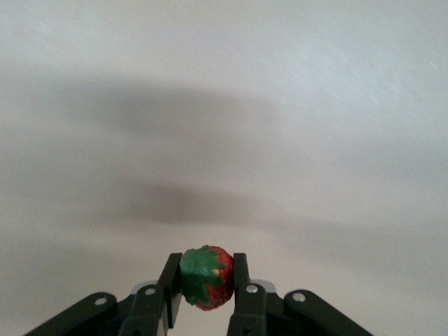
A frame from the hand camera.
Would you mind estimating how wide the strawberry is? Give it in inches. -> About 1.0 inches.
